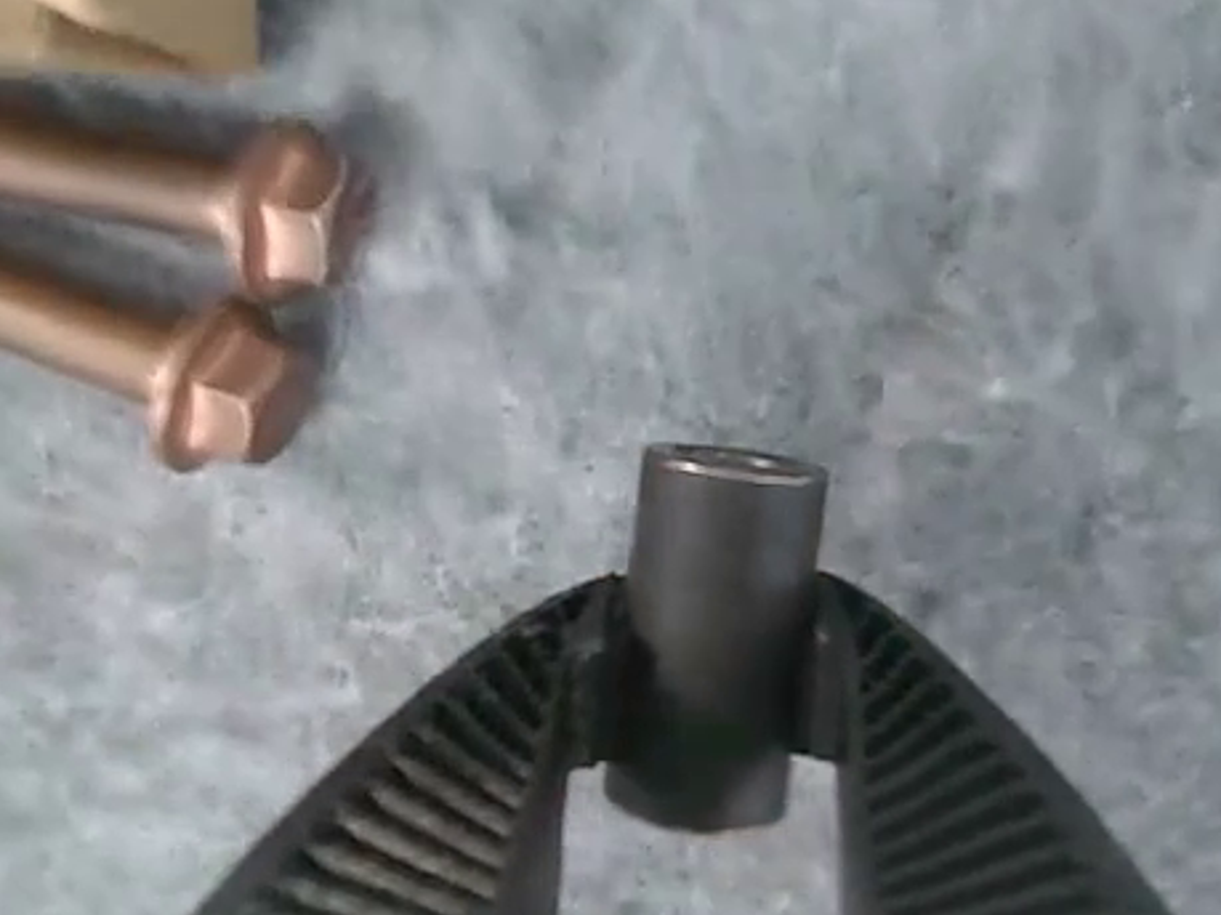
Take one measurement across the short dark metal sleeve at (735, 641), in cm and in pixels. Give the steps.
Real size ~ 1.7 cm
Endpoints: (631, 632), (803, 648)
Size in the image = sqrt((803 - 631)**2 + (648 - 632)**2) = 173 px
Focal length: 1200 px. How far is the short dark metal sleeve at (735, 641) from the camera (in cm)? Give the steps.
Depth = focal length * real size / size in the image = 1200 * 1.7 / 173 = 11.8 cm
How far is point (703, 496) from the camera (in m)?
0.11
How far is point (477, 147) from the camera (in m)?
0.14
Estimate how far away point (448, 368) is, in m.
0.14
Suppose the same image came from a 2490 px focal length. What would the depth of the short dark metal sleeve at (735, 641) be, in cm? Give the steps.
Depth = focal length * real size / size in the image = 2490 * 1.7 / 173 = 24.5 cm
